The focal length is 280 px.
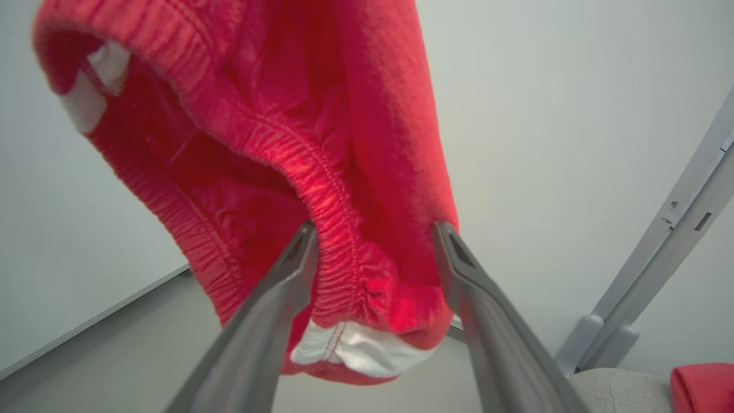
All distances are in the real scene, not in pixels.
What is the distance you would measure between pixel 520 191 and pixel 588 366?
15.75 inches

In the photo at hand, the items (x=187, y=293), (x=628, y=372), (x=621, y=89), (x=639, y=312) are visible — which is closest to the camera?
(x=628, y=372)

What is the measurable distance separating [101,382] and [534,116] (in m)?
0.94

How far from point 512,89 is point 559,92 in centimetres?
7.5

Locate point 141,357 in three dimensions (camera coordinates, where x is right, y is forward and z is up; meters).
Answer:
(-0.463, 0.552, -0.312)

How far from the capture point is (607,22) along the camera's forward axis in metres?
0.41

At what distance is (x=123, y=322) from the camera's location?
60.9 cm

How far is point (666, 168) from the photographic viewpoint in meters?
0.44

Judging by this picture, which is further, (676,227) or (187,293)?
(187,293)

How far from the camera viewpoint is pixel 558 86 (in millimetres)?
462

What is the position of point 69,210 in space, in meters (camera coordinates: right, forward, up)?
(-0.498, 0.443, -0.008)

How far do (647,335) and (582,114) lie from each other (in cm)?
45.7

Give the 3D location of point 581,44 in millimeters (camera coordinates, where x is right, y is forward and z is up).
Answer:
(346, 432, 260)

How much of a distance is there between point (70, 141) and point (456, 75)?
66.1 centimetres

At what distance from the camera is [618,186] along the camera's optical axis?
476mm

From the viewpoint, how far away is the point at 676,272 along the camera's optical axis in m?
0.48

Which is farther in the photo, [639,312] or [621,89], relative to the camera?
[639,312]

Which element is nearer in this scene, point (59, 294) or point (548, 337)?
point (59, 294)

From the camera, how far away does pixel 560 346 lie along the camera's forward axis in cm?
59.5

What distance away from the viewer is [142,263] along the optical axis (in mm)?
581

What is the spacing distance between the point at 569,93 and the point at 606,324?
0.46m

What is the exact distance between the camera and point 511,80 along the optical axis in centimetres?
48.5

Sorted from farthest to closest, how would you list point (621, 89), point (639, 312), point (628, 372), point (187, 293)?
1. point (187, 293)
2. point (639, 312)
3. point (621, 89)
4. point (628, 372)
